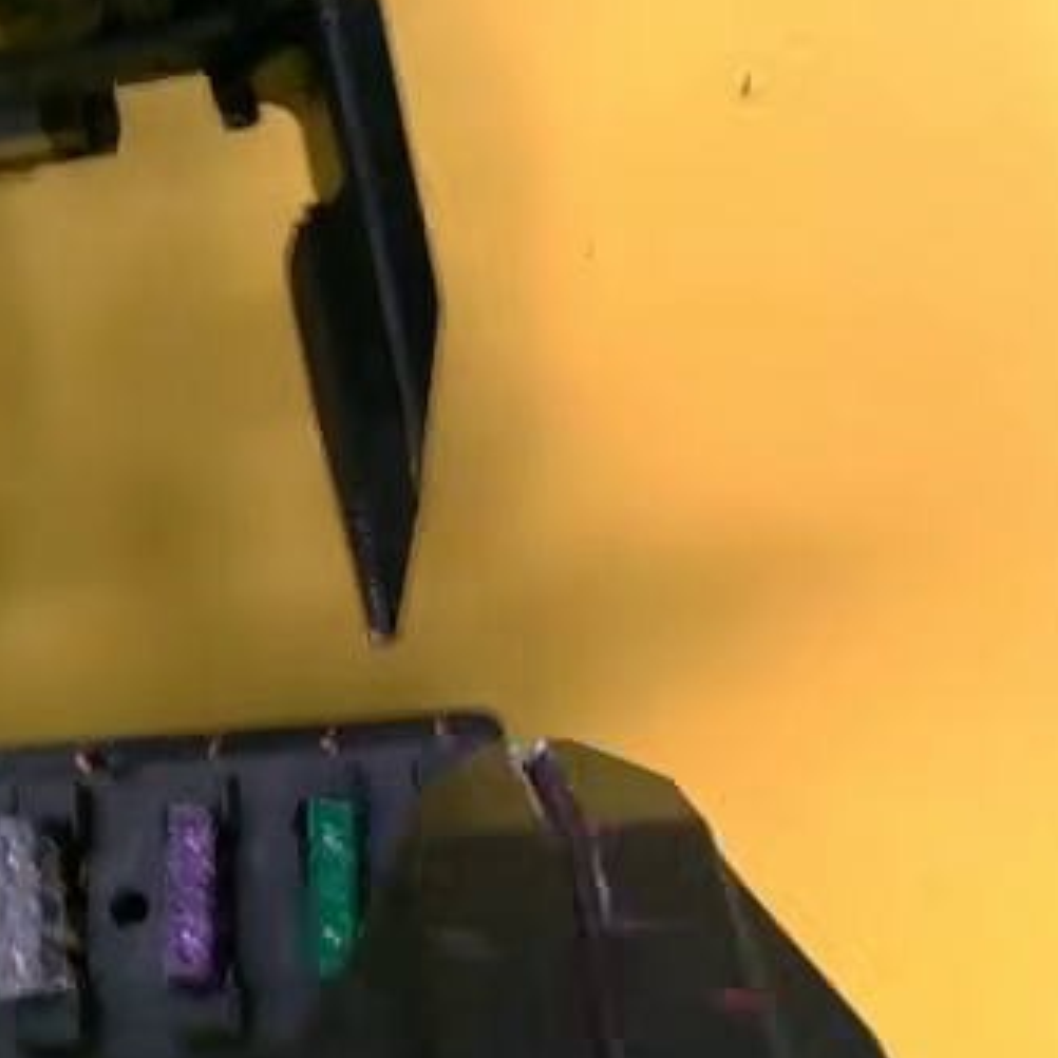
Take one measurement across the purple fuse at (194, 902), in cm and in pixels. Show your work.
Actual span: about 2.0 cm
Edge pixels: (194, 806), (194, 989)
Span in the image = 989 - 806 = 183 px
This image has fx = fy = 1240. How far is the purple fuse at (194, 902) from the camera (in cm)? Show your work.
Depth = focal length * actual span / span in the image = 1240 * 2.0 / 183 = 13.6 cm
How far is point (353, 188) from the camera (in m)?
0.15
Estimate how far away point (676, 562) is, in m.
0.18
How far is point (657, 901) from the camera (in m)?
0.07
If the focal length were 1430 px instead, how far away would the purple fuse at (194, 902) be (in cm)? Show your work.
Depth = focal length * actual span / span in the image = 1430 * 2.0 / 183 = 15.6 cm
